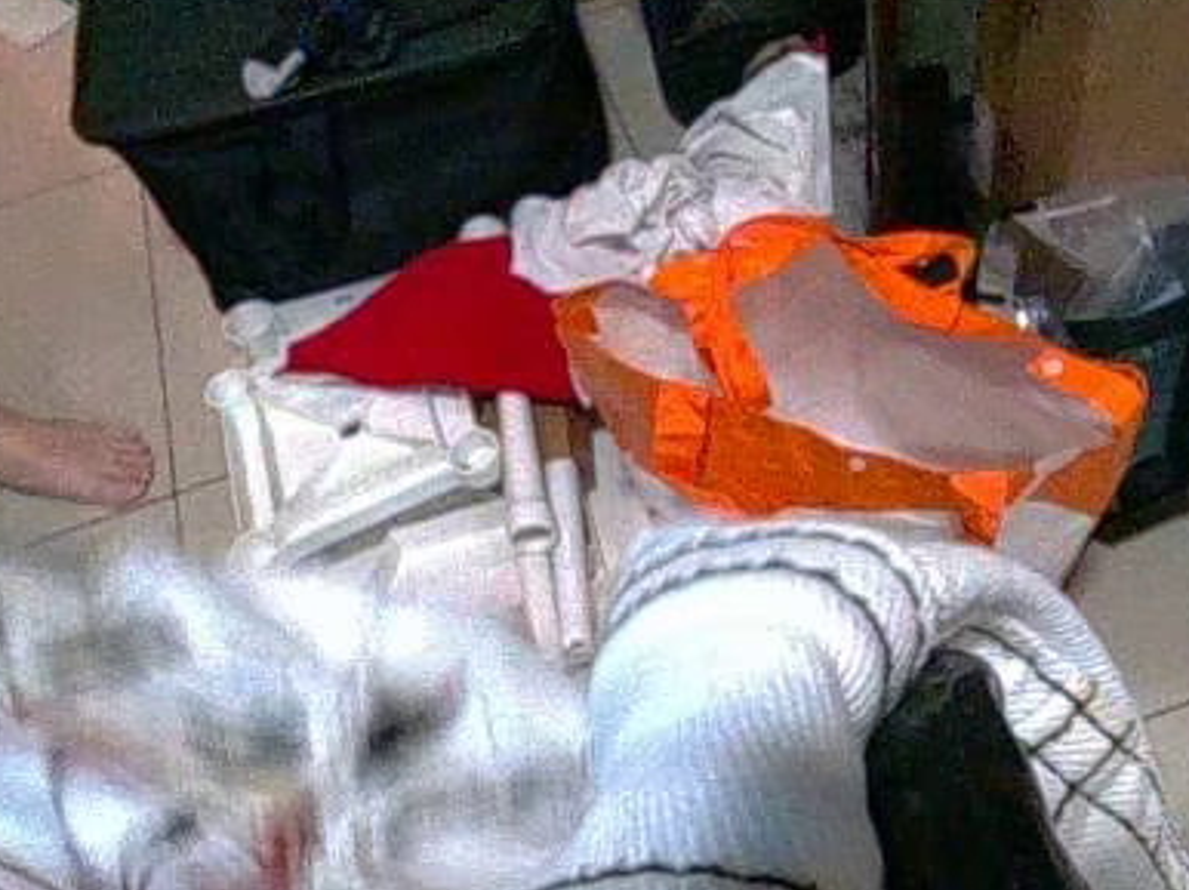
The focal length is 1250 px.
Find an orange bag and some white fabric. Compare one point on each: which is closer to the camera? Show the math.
Orange bag: at (796, 364), depth ≈ 82.6 cm
White fabric: at (756, 158), depth ≈ 108.4 cm
Compare the depths: 82.6 < 108.4
Answer: orange bag
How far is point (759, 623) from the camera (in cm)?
8.3
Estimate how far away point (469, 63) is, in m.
1.121
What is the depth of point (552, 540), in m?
1.011
